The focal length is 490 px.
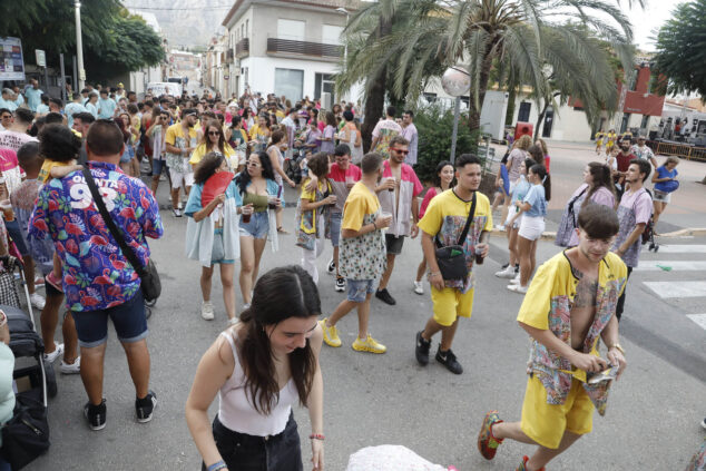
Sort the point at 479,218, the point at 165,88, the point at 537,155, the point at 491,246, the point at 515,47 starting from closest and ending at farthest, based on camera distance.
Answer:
the point at 479,218 < the point at 537,155 < the point at 491,246 < the point at 515,47 < the point at 165,88

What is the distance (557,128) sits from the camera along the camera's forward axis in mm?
41969

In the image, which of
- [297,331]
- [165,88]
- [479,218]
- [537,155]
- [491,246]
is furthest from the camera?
[165,88]

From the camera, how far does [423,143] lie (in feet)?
38.3

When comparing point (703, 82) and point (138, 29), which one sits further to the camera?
point (138, 29)

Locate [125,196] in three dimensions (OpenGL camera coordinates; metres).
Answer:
(-1.34, 0.23, -2.89)

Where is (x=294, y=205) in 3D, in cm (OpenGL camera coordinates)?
(-123, 63, -1030)

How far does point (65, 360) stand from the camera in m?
3.87

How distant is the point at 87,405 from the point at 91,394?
220 mm

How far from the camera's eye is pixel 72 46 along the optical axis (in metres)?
25.5

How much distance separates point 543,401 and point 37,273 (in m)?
5.77

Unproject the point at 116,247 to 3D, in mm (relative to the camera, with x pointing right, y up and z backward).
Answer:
(-1404, -73, -2910)

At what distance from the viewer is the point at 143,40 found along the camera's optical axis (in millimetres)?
34219

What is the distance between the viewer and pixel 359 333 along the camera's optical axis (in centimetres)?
466

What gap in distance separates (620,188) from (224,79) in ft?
156

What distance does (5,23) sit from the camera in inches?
657

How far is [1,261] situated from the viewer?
11.7 feet

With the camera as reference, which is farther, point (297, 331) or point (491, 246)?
point (491, 246)

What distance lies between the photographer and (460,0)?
11.1 metres

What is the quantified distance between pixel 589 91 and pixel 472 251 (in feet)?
30.9

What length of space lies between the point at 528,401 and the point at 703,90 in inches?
847

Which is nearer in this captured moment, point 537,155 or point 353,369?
point 353,369

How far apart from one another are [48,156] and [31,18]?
20738mm
